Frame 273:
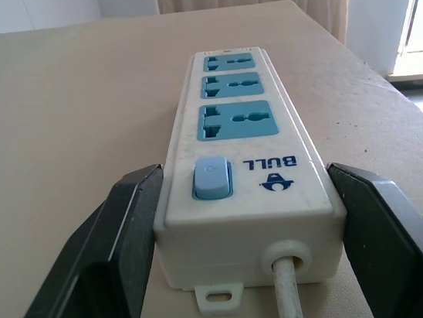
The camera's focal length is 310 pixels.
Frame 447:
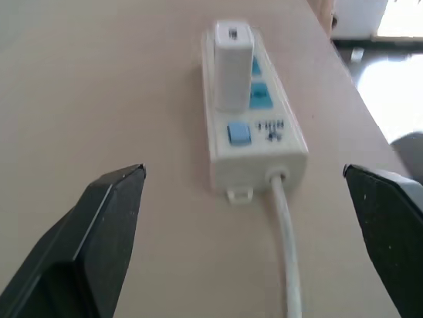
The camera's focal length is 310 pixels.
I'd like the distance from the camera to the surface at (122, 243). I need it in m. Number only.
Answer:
0.081
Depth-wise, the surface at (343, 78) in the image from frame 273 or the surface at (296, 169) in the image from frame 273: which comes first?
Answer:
surface at (296, 169) in the image from frame 273
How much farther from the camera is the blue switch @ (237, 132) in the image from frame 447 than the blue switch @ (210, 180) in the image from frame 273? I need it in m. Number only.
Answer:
0.082
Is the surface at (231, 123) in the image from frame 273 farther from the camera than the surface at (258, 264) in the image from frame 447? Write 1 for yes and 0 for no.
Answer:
0
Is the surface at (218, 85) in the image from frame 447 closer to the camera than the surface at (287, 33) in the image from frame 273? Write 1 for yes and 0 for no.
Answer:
1
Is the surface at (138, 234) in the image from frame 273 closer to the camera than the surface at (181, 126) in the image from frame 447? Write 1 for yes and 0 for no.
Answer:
1
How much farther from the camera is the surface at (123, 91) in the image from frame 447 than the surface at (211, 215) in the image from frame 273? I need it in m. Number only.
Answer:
0.181
